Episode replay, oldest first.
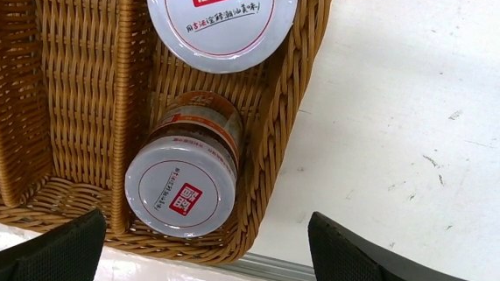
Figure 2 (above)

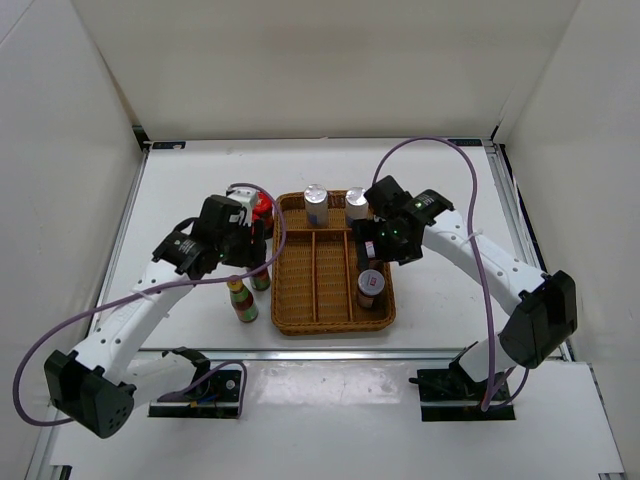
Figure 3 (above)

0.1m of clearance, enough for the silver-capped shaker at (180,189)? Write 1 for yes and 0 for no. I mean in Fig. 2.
1
